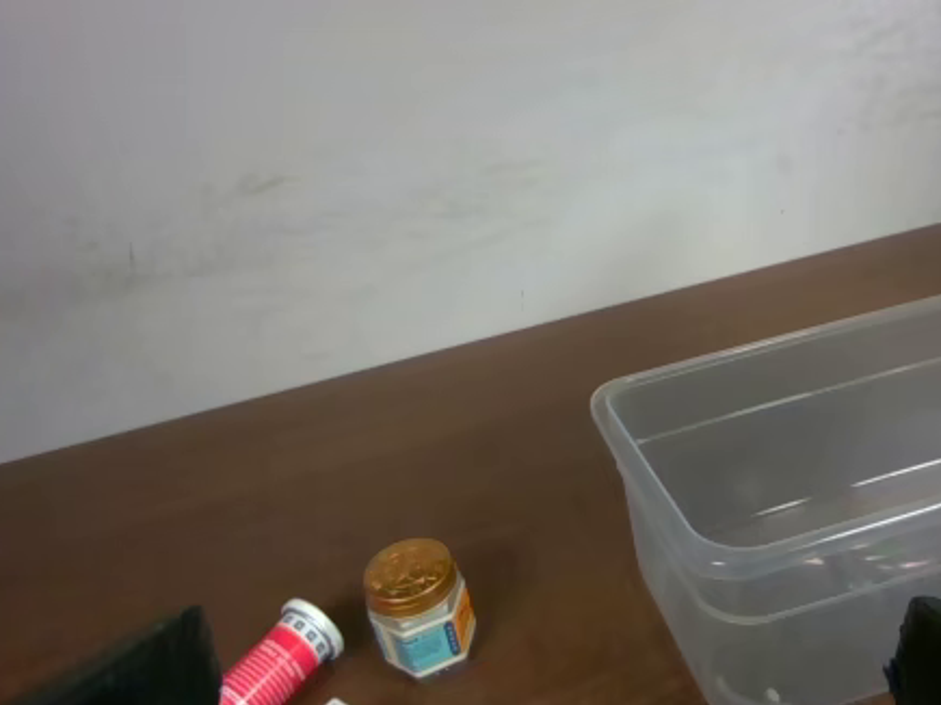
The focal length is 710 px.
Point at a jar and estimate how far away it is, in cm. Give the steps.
Location: (414, 582)
Opposite edges: (398, 542), (440, 670)
Size in the image = sqrt((440 - 398)**2 + (670 - 542)**2) = 135 px
Physical size ~ 5.9 cm
Depth = focal length * physical size / size in the image = 710 * 5.9 / 135 = 31.0 cm
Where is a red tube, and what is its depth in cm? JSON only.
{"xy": [303, 641], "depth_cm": 30.8}
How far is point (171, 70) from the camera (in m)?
0.49
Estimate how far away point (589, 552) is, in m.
0.37
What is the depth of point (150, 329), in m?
0.56
